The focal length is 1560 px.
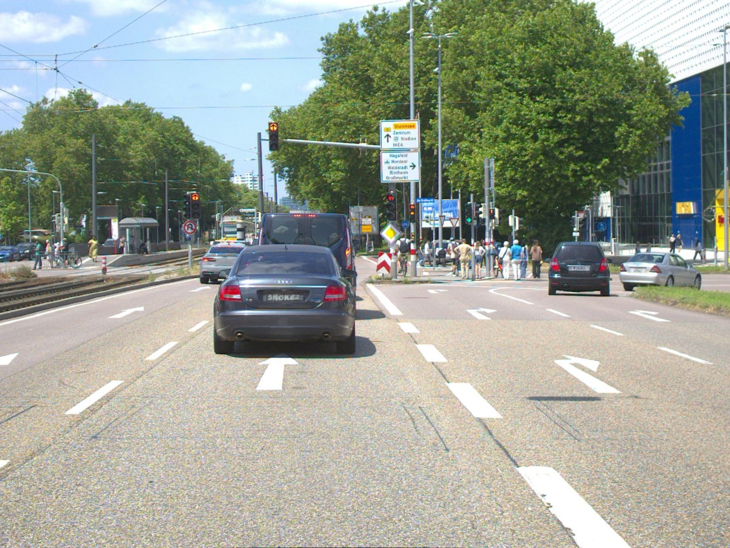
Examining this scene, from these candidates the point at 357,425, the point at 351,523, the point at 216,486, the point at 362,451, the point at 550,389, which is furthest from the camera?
the point at 550,389

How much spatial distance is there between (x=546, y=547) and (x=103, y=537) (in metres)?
2.23

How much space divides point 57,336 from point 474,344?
6377mm

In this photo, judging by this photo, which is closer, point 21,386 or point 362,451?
point 362,451

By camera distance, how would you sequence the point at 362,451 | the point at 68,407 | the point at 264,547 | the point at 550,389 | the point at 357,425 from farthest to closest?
the point at 550,389, the point at 68,407, the point at 357,425, the point at 362,451, the point at 264,547

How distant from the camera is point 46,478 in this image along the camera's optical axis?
9.78 m

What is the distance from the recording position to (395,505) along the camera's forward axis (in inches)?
349

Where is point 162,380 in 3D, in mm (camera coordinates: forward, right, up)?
(16512, -2139, -1121)

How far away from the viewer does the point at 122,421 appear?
12.9 m

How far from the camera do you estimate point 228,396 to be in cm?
1497

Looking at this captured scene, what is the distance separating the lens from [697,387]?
16.5 meters

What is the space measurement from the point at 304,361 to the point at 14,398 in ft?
16.9

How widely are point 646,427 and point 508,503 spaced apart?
413 cm

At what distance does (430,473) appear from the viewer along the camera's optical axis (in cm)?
1017

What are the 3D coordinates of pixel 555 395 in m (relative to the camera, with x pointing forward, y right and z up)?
(15.40, 1.87, -1.18)

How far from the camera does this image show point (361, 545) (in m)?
7.72

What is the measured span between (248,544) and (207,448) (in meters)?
3.69

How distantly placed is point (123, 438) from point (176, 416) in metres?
1.49

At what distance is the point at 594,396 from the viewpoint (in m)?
15.5

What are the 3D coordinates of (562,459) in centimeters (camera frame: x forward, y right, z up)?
(1078, 136, -126)

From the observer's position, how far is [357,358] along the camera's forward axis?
19.6 metres

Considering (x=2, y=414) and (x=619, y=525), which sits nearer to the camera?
(x=619, y=525)

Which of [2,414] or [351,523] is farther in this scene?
[2,414]
